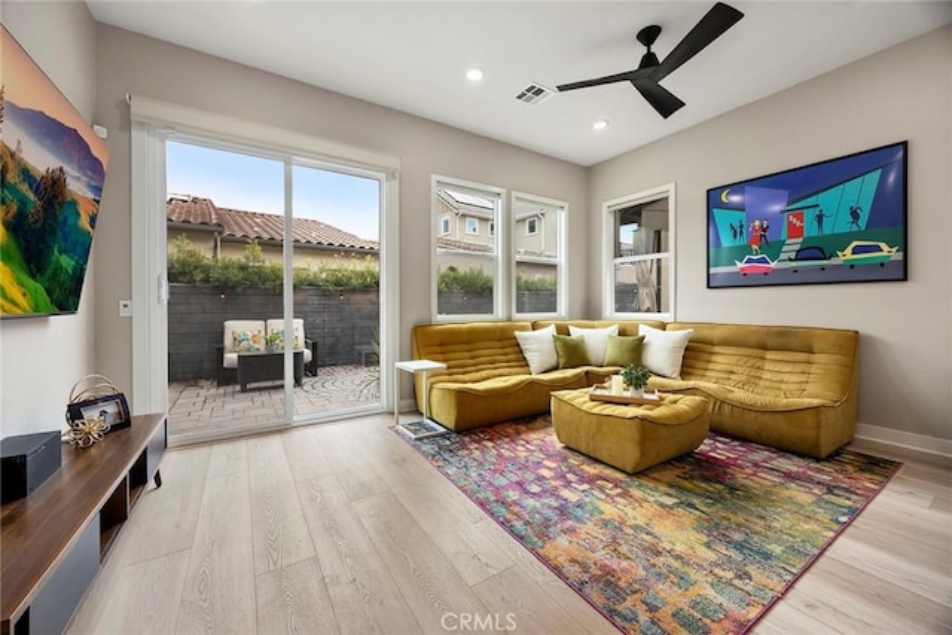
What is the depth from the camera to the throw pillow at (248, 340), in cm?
322.9
